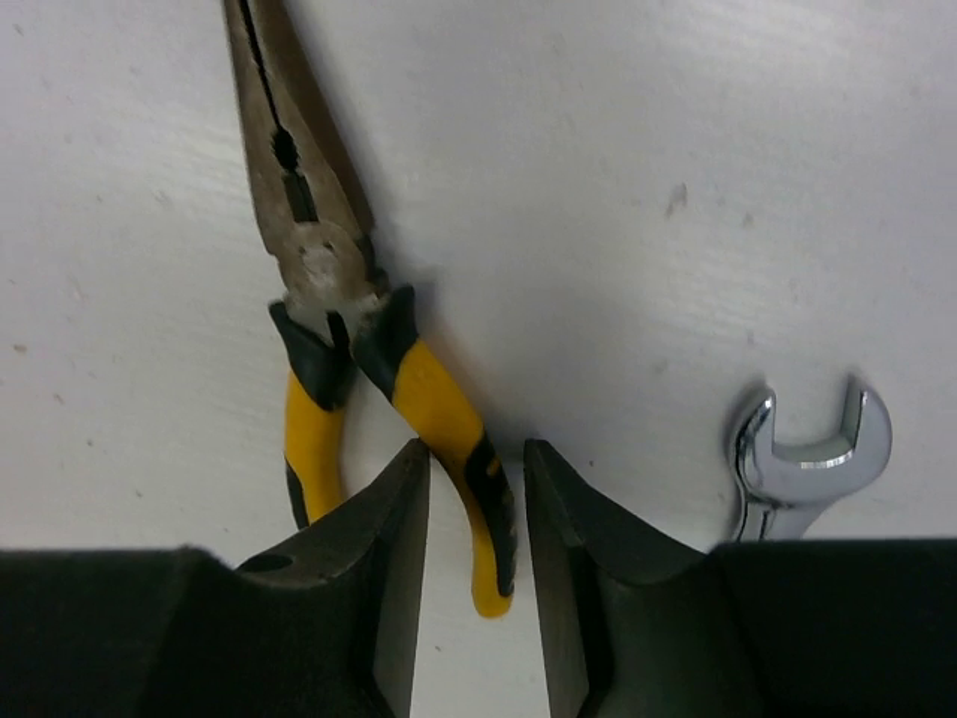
[INFO] end effector to the pliers at [340, 320] axial (meters): 0.010
[INFO] range to the wrench from gripper tips (meters): 0.076
